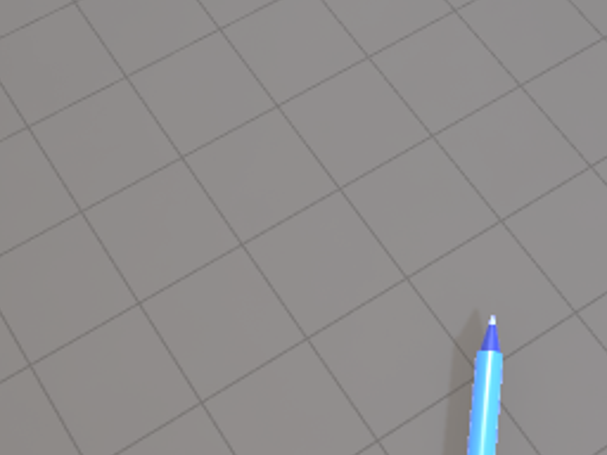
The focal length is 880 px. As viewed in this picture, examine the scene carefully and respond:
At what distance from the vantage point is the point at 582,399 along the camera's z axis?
347 mm

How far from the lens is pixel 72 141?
38.9 cm

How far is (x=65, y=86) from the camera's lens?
0.402 meters

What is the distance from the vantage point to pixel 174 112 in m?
0.398
